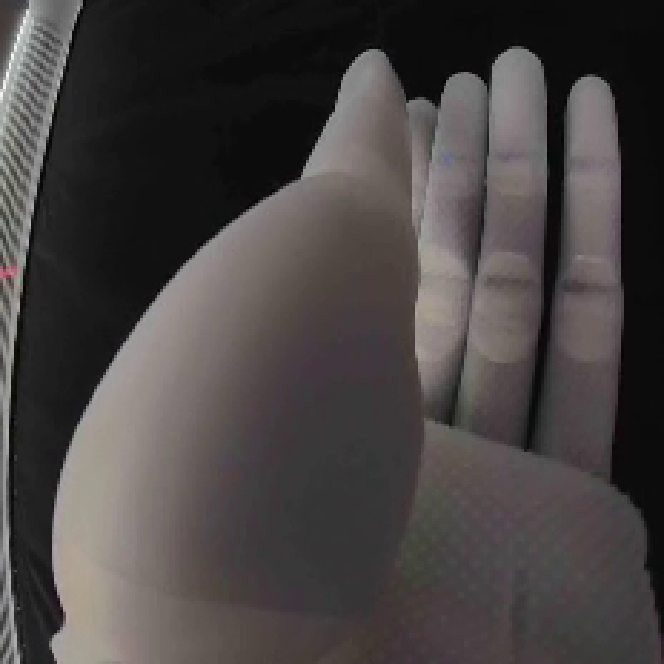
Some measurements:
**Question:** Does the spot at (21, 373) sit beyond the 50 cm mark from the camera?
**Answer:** yes

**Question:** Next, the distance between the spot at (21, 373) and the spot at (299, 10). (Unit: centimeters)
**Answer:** around 128.8 cm

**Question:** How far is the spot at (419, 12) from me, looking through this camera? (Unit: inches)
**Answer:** around 23.1 in

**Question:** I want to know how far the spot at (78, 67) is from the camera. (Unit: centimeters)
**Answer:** around 111.0 cm

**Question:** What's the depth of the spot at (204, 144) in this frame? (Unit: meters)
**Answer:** around 0.789 m

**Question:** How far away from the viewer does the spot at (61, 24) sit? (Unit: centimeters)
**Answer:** around 111.9 cm

